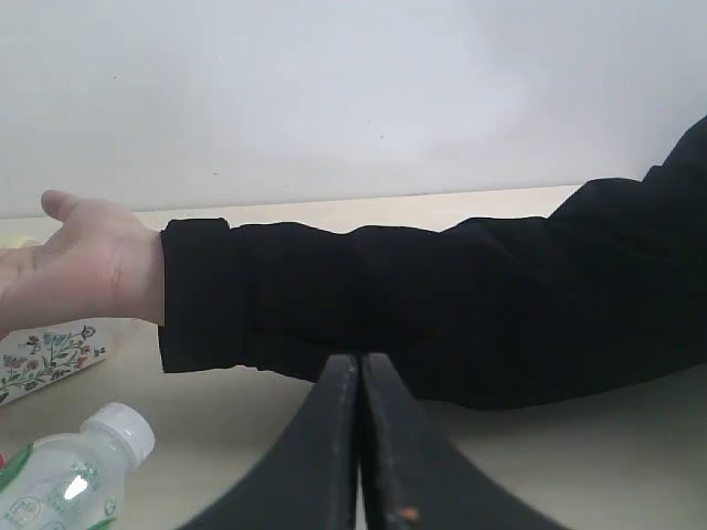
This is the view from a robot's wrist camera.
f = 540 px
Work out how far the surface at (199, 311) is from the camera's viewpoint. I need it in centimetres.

approximately 29.2 centimetres

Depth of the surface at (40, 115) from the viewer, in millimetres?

approximately 619 millimetres

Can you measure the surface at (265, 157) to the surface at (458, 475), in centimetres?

approximately 61.5 centimetres

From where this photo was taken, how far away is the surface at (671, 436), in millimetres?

approximately 339 millimetres

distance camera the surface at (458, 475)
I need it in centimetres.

approximately 7.2 centimetres

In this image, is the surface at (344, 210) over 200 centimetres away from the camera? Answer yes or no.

no

